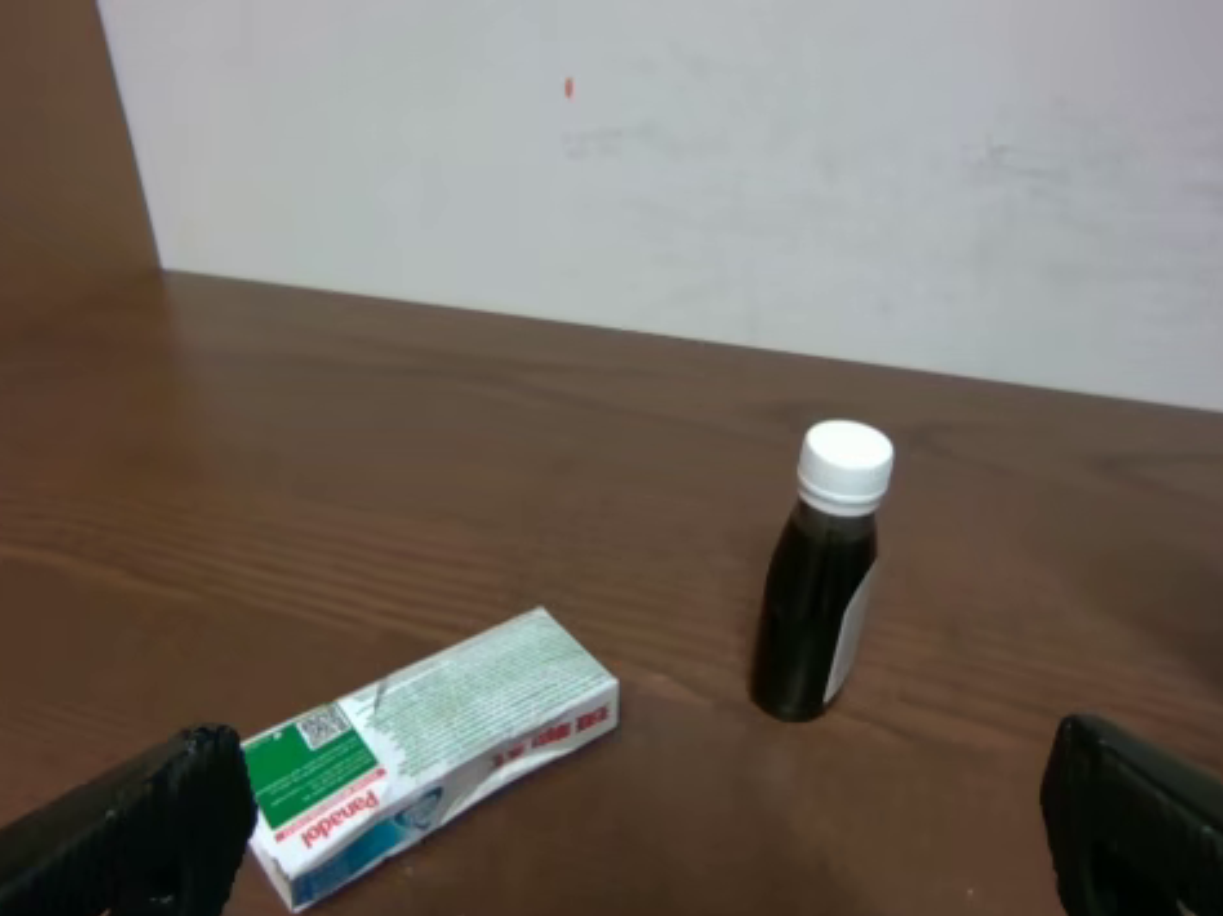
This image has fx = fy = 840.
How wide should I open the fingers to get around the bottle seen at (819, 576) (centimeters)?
3.2 cm

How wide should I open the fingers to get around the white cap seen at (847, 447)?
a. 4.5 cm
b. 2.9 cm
b

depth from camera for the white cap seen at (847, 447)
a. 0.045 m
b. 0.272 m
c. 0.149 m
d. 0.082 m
b

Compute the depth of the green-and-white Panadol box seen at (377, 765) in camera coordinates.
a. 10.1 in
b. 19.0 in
a

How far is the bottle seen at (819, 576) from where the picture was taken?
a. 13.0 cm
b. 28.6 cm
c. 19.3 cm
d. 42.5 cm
b

